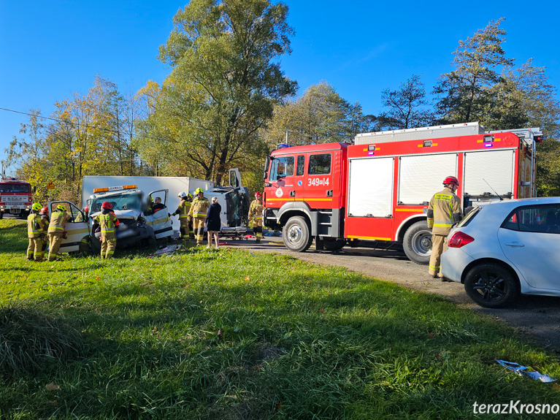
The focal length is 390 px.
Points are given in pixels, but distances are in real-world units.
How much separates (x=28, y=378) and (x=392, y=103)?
2578 cm

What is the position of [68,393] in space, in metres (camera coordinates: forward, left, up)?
(2.91, 1.59, -1.38)

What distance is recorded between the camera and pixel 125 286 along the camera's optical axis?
626 centimetres

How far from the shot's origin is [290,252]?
36.9 ft

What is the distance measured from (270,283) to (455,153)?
5450mm

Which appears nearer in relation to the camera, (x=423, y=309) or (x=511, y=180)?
(x=423, y=309)

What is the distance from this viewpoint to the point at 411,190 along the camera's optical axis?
9.41 meters

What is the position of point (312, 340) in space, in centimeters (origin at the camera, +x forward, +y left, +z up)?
(375, -30, -125)

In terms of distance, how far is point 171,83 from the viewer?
95.8 ft

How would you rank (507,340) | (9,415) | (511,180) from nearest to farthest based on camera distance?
(9,415), (507,340), (511,180)

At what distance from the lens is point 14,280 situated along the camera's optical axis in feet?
24.4

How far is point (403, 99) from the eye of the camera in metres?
25.3

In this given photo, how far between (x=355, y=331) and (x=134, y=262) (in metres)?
6.33

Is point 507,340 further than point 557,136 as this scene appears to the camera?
No

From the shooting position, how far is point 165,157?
83.9 feet

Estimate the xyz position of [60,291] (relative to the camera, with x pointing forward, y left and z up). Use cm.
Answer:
(622, 353, -132)

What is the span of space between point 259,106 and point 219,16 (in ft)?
22.1

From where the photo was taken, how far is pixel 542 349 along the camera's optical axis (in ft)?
13.0

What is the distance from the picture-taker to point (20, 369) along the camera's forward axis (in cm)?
313

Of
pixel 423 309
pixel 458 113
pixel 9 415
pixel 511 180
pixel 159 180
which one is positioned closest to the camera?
pixel 9 415

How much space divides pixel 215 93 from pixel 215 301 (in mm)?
21287

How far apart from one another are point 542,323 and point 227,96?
2251 centimetres

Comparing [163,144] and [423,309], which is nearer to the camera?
[423,309]
